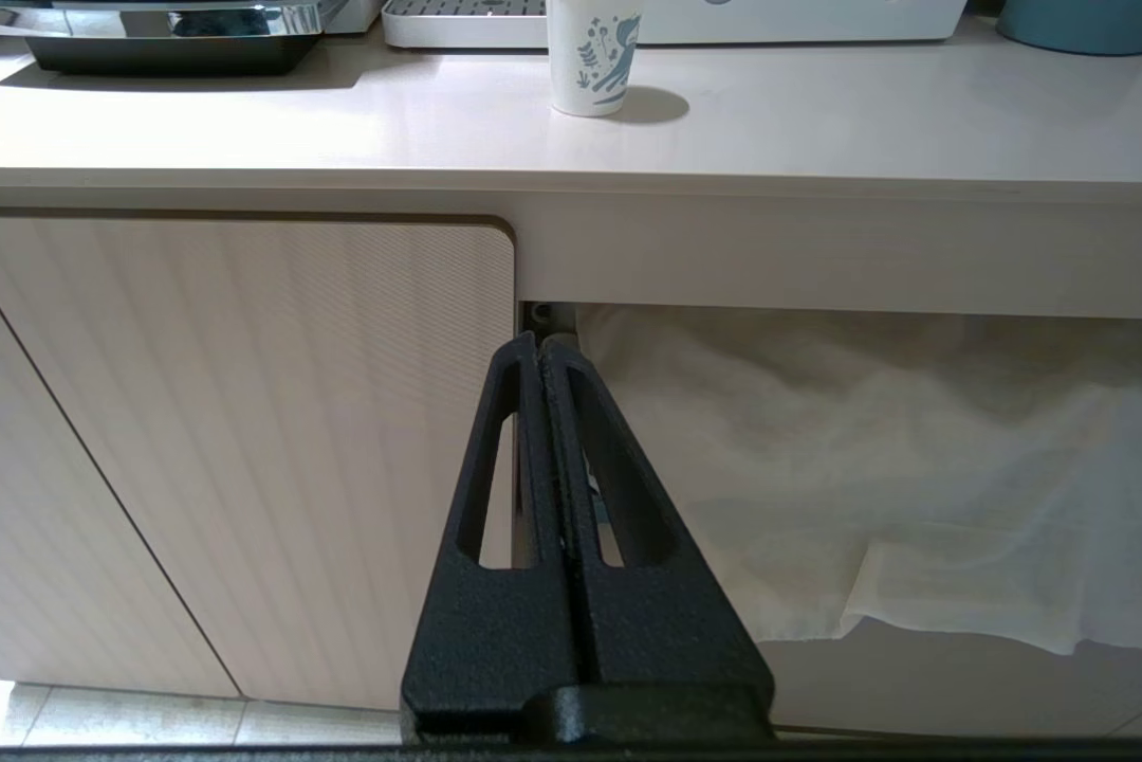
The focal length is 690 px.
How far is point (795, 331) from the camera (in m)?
0.74
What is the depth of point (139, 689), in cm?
104.9
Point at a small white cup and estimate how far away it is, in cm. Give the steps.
Pixel: (585, 86)
Endpoints: (550, 58), (632, 58)
Apparent size = 632 - 550 = 82 px
Physical size ≈ 5.5 cm
Distance from the camera = focal length · physical size / apparent size = 690 · 5.5 / 82 = 46.3 cm
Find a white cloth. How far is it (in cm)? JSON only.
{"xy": [904, 456], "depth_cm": 70.6}
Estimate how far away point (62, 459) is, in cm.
66.1
